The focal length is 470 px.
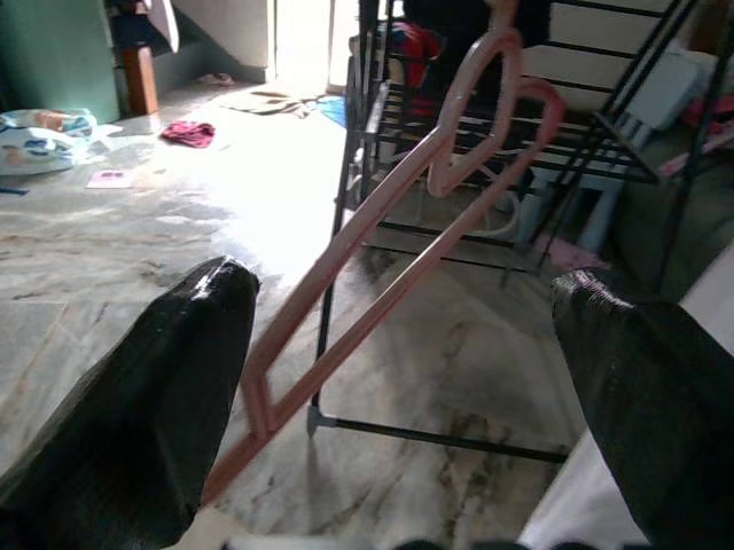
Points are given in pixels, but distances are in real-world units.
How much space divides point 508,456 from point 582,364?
0.878m

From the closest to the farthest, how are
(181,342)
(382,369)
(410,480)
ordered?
(181,342)
(410,480)
(382,369)

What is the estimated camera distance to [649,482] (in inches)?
2.76

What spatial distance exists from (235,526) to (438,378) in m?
0.478

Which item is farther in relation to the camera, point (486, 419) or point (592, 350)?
point (486, 419)

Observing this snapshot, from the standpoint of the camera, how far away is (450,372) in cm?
100.9

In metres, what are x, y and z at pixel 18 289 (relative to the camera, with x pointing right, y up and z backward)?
(-0.809, -0.043, -1.081)

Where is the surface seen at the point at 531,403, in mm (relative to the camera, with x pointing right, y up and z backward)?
(342, -276, -963)

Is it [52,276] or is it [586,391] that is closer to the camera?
[586,391]

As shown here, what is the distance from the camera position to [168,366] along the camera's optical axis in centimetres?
6.3

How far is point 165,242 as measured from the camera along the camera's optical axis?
1282 millimetres

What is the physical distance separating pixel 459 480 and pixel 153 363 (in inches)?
34.21

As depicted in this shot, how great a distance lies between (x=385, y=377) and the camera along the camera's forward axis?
38.88 inches

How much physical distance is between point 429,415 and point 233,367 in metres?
0.891

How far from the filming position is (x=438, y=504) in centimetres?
79.3

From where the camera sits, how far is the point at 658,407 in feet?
0.219

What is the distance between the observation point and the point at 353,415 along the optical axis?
0.908 metres
